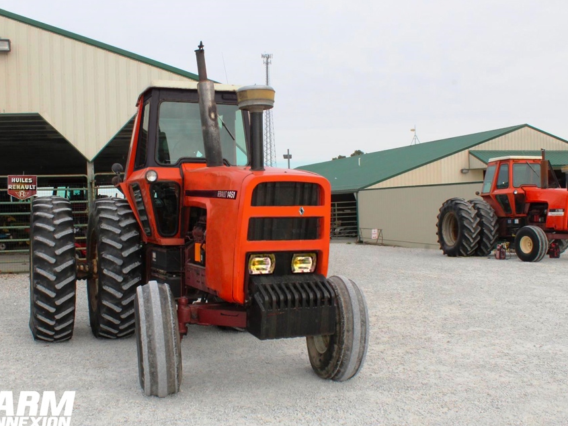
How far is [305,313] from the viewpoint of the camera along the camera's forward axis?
4.20 metres

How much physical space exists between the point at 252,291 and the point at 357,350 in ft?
2.97

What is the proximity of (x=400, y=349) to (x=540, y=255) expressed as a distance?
8115mm

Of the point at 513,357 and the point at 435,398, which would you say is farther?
the point at 513,357

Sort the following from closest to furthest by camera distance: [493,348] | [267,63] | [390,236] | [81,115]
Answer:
[493,348], [81,115], [390,236], [267,63]

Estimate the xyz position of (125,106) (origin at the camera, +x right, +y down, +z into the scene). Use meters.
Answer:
(-3.23, -2.17, 12.67)

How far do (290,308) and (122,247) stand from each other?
2.00m

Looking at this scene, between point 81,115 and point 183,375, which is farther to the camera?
point 81,115

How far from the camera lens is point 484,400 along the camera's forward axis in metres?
4.31

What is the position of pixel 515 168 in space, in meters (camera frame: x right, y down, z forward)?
(5.31, -1.03, 14.15)

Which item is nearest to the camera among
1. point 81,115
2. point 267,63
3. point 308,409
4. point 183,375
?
point 308,409

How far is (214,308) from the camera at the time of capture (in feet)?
14.9

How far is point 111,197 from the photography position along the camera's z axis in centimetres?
640

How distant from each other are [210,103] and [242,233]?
123cm

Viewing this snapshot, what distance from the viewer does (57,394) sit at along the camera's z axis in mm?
4474

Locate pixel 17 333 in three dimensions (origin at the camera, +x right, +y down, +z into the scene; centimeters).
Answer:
(-277, 125, 650)

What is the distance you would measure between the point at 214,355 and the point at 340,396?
5.16ft

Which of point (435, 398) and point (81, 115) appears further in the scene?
point (81, 115)

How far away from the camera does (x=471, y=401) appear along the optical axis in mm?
4297

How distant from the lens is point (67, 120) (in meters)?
12.5

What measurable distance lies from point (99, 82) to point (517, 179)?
935cm

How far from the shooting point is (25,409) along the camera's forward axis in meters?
4.20

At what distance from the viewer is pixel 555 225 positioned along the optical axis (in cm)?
1331
